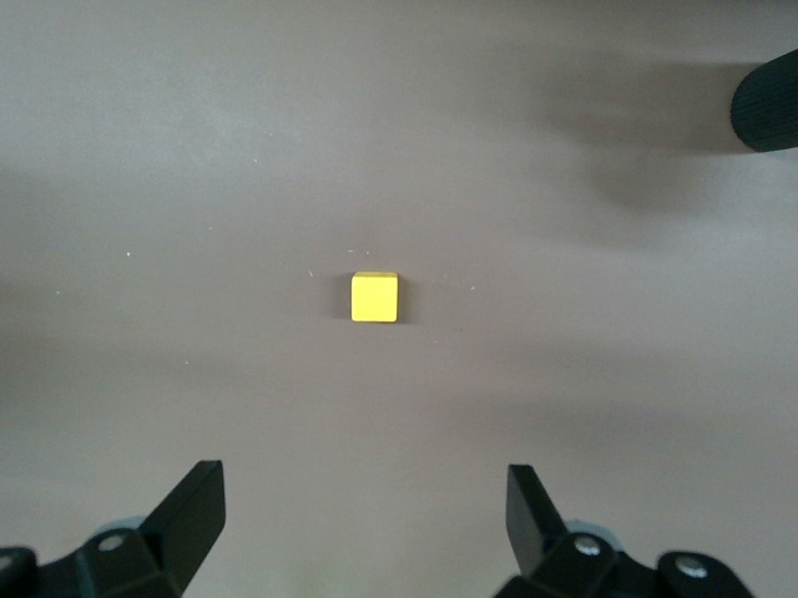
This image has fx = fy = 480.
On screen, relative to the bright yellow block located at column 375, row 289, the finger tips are lower.
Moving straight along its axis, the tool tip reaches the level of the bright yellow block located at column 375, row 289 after 0.37 meters.
